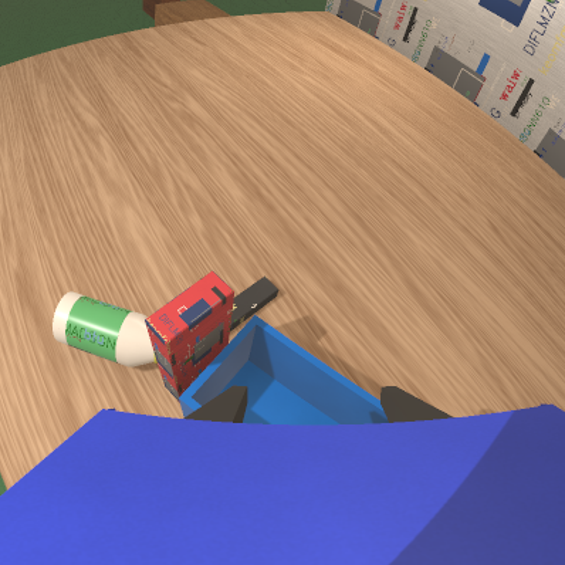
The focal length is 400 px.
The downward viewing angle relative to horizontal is 55°.
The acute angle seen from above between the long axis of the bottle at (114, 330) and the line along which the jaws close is 9°.
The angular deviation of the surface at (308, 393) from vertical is 1°.
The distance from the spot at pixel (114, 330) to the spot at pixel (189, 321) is 0.12 meters.
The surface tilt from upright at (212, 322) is 0°.
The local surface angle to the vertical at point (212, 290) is 90°.
